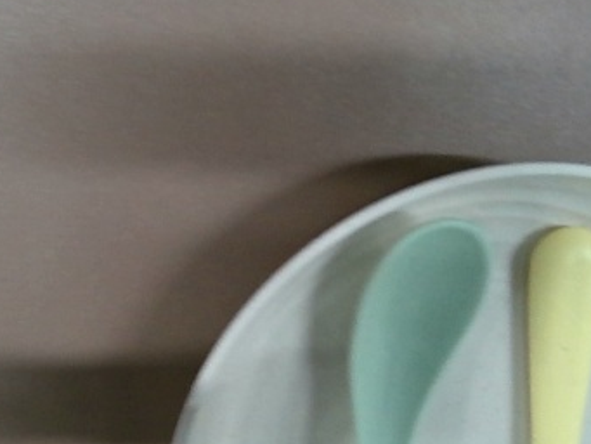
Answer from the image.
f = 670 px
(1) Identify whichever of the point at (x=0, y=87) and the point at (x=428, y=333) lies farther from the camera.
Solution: point at (x=428, y=333)
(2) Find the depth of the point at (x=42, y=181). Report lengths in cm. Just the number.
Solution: 17.6
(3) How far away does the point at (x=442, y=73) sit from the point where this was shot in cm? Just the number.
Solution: 19.8
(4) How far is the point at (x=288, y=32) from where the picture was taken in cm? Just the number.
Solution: 18.4
